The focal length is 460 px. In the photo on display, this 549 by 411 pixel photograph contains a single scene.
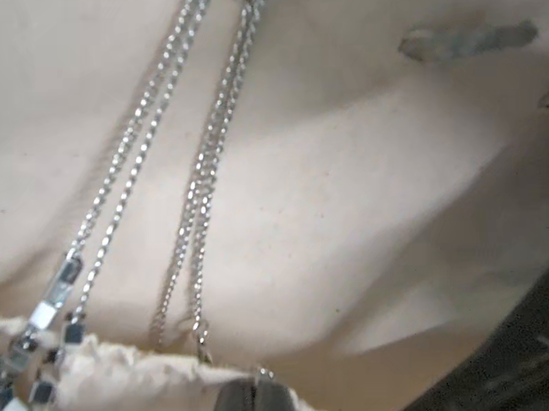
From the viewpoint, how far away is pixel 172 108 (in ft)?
0.286

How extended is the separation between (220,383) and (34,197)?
0.182 ft

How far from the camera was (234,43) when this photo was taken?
0.082 meters

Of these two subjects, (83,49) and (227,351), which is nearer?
(83,49)

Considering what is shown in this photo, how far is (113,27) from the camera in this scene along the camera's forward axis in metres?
0.076

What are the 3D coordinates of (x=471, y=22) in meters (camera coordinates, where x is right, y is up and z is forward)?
(0.038, 0.034, 0.089)

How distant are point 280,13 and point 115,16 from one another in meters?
0.029

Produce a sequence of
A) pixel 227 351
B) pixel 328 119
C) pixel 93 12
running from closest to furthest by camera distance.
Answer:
pixel 93 12 → pixel 328 119 → pixel 227 351

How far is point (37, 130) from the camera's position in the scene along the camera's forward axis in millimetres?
84

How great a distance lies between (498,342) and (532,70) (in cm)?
5.4

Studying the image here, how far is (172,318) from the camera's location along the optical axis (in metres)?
0.117

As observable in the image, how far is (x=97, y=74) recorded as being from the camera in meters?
0.080

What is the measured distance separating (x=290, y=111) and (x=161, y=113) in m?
0.026

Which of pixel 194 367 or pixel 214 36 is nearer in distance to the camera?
pixel 214 36

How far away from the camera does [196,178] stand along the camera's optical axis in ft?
0.323

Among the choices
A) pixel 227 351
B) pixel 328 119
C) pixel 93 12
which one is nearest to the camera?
pixel 93 12

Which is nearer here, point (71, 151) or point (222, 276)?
point (71, 151)

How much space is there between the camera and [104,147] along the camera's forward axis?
89 mm

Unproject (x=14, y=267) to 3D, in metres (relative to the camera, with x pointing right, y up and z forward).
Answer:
(-0.056, -0.012, 0.098)

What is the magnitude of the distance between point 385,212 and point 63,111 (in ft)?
0.249

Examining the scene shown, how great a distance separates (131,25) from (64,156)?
0.028 meters

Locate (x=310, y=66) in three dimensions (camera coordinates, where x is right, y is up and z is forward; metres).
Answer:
(0.007, 0.026, 0.089)

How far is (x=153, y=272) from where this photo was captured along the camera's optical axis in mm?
109
